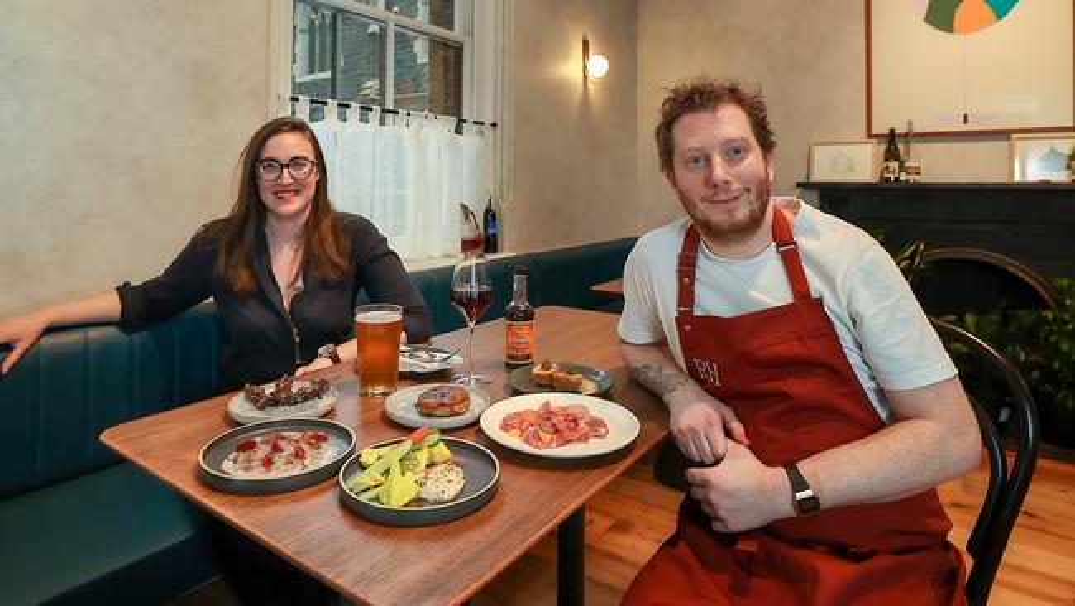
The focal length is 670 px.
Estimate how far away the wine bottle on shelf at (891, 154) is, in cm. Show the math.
Edges: (895, 128), (888, 182)
Actual size ≈ 33.3 cm
Size in the image = sqrt((895 - 888)^2 + (182 - 128)^2) = 54 px
Depth = focal length * actual size / size in the image = 670 * 33.3 / 54 = 413.2 cm
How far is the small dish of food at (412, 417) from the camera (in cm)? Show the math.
Edges: (384, 401), (489, 405)
Actual size ≈ 19.6 cm
Size in the image = sqrt((489 - 384)^2 + (405 - 401)^2) = 105 px
Depth = focal length * actual size / size in the image = 670 * 19.6 / 105 = 125.1 cm
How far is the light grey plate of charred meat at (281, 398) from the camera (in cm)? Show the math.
Edges: (226, 405), (337, 394)
Actual size ≈ 21.6 cm
Size in the image = sqrt((337 - 226)^2 + (405 - 394)^2) = 112 px
Depth = focal length * actual size / size in the image = 670 * 21.6 / 112 = 129.2 cm
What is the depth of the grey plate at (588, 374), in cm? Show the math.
Edges: (506, 377), (611, 378)
Actual size ≈ 23.2 cm
Size in the image = sqrt((611 - 506)^2 + (378 - 377)^2) = 105 px
Depth = focal length * actual size / size in the image = 670 * 23.2 / 105 = 148.0 cm
